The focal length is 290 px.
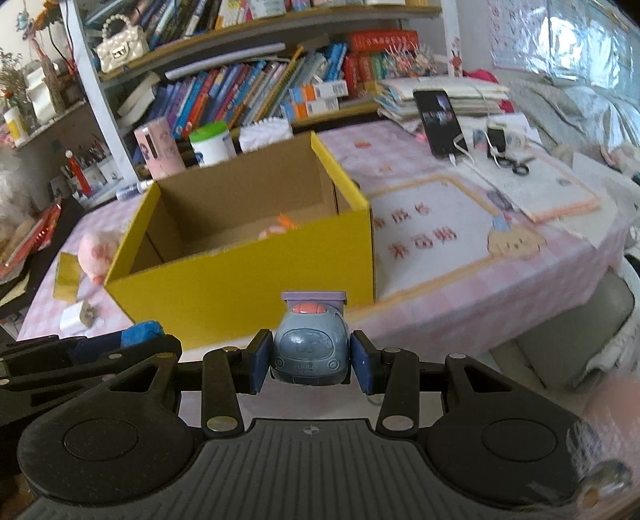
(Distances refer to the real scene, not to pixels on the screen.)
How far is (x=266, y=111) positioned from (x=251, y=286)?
65.3 centimetres

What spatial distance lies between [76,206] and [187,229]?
573 millimetres

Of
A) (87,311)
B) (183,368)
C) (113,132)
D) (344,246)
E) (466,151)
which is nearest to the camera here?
(183,368)

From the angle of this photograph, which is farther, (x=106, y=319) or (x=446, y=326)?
(x=106, y=319)

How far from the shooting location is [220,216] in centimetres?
44.2

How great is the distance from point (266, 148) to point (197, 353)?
280mm

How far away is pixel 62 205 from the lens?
62.2cm

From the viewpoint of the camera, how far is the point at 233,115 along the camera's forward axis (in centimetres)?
72.3

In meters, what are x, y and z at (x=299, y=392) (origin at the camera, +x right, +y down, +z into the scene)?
(-0.010, 0.138, 0.308)

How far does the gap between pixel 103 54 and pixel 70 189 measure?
1.737 feet

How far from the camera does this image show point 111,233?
412 mm

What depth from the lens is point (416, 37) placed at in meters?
0.662

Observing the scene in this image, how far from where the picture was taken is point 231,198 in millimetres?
426

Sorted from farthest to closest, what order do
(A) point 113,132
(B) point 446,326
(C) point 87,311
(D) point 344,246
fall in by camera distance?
(A) point 113,132, (C) point 87,311, (B) point 446,326, (D) point 344,246

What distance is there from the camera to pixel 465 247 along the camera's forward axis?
34.4cm

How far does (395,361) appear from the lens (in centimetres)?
8.8

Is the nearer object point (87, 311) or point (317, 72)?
point (87, 311)

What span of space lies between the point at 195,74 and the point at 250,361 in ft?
2.633

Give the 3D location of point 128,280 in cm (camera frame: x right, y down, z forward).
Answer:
(-15.5, 1.2, 22.4)

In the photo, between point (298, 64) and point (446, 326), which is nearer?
point (446, 326)

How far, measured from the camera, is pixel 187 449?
0.152 feet

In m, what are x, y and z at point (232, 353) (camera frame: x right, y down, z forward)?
(-0.026, 0.030, 0.099)

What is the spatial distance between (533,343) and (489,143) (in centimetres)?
74.6
